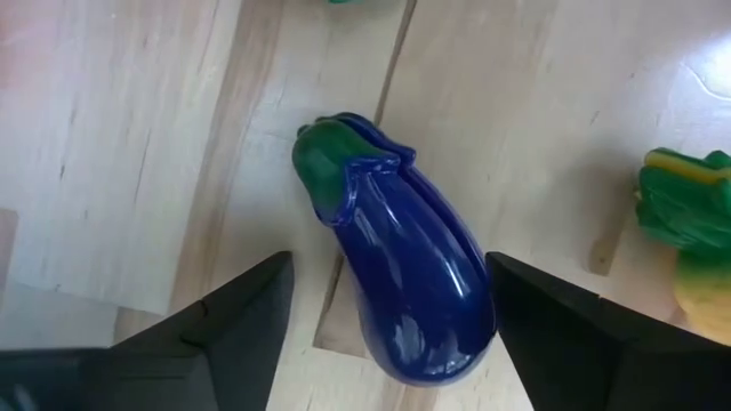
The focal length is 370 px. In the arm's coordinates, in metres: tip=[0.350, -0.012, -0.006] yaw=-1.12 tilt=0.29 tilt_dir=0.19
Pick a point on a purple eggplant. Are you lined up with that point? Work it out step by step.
Purple eggplant: pixel (402, 280)
Going straight down, the gripper lands at: (399, 267)
Error right in the picture ≈ -0.002 m
Error up in the picture ≈ 0.002 m
Picture right, in the arm's axes = (cos(yaw), sin(yaw)) = (cos(-1.12), sin(-1.12)) = (0.436, -0.900)
Picture up, in the arm's axes = (-sin(yaw), cos(yaw)) = (0.900, 0.436)
Move = error right × picture right + error up × picture up = -0.002 × (0.436, -0.900) + 0.002 × (0.900, 0.436) = (0.001, 0.003) m
Goal = tip + move = (0.350, -0.012) + (0.001, 0.003) = (0.351, -0.009) m
Distance to move = √(0.001² + 0.003²) = 0.003 m
Lined up (within 0.02 m)? 0.003 < 0.02, so yes
